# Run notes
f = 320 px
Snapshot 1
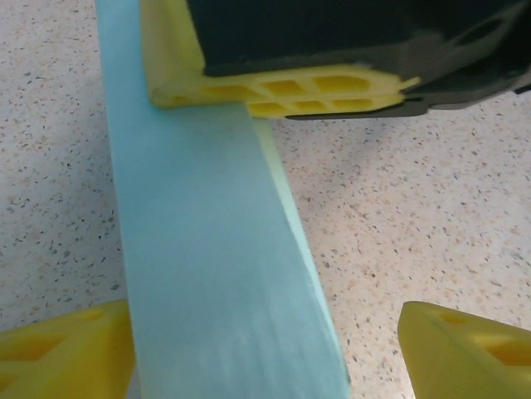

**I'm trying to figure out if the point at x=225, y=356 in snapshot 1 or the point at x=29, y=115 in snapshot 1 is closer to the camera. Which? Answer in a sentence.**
Between the point at x=225, y=356 in snapshot 1 and the point at x=29, y=115 in snapshot 1, the one more in the foreground is the point at x=225, y=356 in snapshot 1.

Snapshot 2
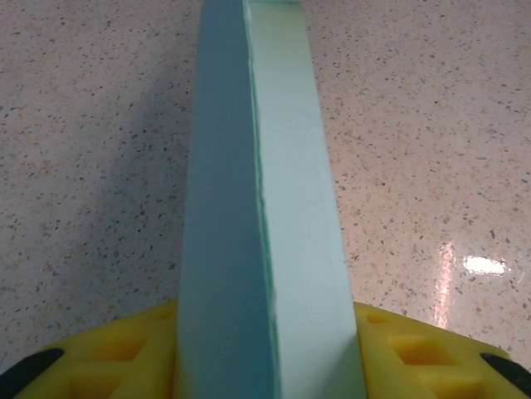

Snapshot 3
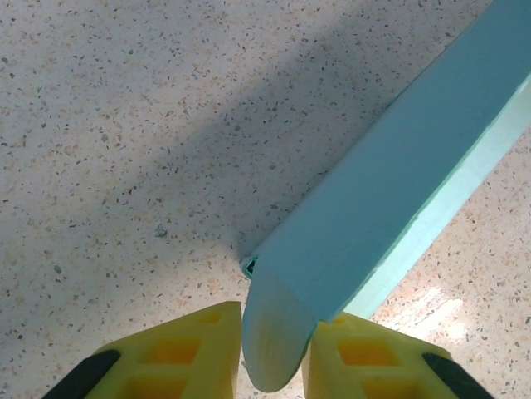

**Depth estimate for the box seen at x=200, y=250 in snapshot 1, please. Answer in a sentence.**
From where the picture was taken, the box seen at x=200, y=250 in snapshot 1 is about 0.071 m away.

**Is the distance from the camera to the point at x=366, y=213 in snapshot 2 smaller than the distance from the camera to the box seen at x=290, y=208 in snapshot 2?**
no

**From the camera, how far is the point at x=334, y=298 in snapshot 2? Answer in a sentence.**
The camera is separated from the point at x=334, y=298 in snapshot 2 by 0.078 m.

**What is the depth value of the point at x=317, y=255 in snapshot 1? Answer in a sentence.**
The depth of the point at x=317, y=255 in snapshot 1 is 0.189 m.

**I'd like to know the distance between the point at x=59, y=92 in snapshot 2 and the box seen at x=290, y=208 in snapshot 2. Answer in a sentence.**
The actual distance between the point at x=59, y=92 in snapshot 2 and the box seen at x=290, y=208 in snapshot 2 is close to 0.241 m.

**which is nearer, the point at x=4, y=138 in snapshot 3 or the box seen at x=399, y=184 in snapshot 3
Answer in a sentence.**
For the point at x=4, y=138 in snapshot 3 versus the box seen at x=399, y=184 in snapshot 3, closer to the camera is the box seen at x=399, y=184 in snapshot 3.

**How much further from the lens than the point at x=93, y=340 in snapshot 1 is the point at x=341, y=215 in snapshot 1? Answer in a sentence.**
The depth of the point at x=341, y=215 in snapshot 1 exceeds that of the point at x=93, y=340 in snapshot 1 by 0.132 m.

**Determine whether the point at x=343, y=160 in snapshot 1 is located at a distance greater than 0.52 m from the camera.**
no

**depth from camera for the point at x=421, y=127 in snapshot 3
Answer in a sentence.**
In camera coordinates, the point at x=421, y=127 in snapshot 3 has a depth of 0.107 m.

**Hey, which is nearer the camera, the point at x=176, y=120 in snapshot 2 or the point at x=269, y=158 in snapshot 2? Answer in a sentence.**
Between the point at x=176, y=120 in snapshot 2 and the point at x=269, y=158 in snapshot 2, the one closer to the camera is the point at x=269, y=158 in snapshot 2.

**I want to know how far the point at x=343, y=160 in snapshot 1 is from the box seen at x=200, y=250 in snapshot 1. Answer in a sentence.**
The vector from the point at x=343, y=160 in snapshot 1 to the box seen at x=200, y=250 in snapshot 1 has a length of 0.169 m.

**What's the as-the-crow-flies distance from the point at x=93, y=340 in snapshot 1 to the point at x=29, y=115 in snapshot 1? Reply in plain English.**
Straight-line distance, the point at x=93, y=340 in snapshot 1 to the point at x=29, y=115 in snapshot 1: 0.215 m.

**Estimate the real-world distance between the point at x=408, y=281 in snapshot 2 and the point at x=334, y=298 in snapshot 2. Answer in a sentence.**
distance from the point at x=408, y=281 in snapshot 2 to the point at x=334, y=298 in snapshot 2 is roughly 0.130 m

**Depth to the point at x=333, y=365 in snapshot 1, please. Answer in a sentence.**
In camera coordinates, the point at x=333, y=365 in snapshot 1 has a depth of 0.065 m.

